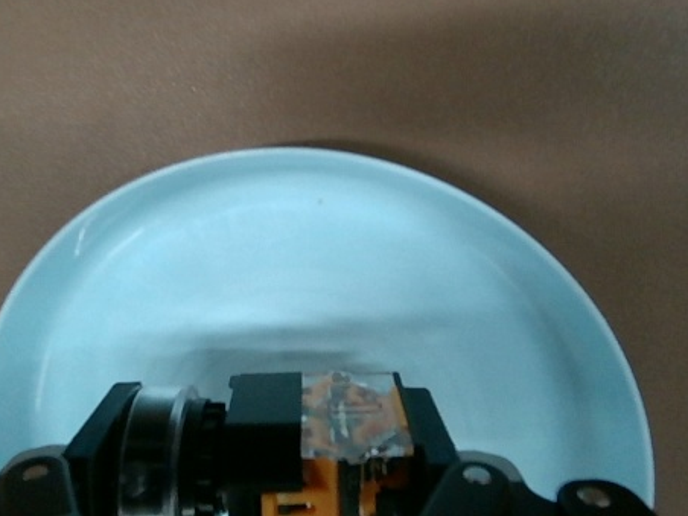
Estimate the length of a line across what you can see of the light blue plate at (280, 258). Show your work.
Physical span ≈ 15.8 cm
Edge pixels: (2, 311), (609, 330)
Span in pixels = √((609 - 2)² + (330 - 311)²) = 607 px
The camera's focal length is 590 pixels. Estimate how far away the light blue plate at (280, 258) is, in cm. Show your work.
Depth = focal length · physical span / span in pixels = 590 · 15.8 / 607 = 15.4 cm
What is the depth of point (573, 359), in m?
0.153
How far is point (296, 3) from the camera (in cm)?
15.5
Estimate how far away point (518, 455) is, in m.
0.161
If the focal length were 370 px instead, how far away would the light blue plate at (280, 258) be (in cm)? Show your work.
Depth = focal length · physical span / span in pixels = 370 · 15.8 / 607 = 9.6 cm
